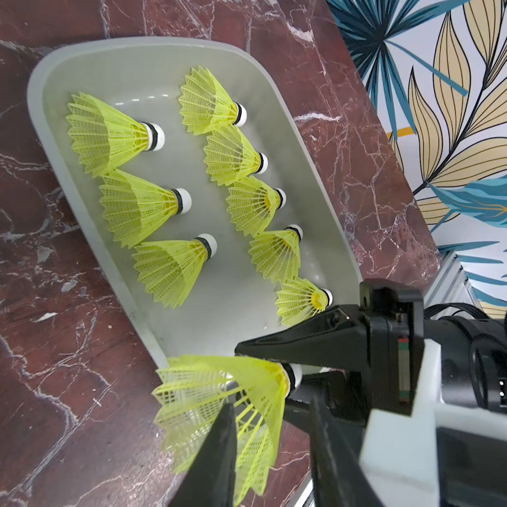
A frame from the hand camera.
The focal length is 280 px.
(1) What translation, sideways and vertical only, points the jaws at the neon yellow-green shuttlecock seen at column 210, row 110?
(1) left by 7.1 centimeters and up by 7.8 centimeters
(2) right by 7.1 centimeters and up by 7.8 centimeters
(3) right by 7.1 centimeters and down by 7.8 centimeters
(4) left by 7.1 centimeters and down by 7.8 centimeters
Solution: (1)
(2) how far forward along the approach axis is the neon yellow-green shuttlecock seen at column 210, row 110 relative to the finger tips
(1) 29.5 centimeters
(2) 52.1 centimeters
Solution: (1)
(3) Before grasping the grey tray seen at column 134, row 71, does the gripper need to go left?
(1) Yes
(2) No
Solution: (1)
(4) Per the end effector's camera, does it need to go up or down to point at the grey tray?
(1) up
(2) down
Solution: (1)
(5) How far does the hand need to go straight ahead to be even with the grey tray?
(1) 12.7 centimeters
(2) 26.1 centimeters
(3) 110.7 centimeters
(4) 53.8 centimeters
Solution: (2)
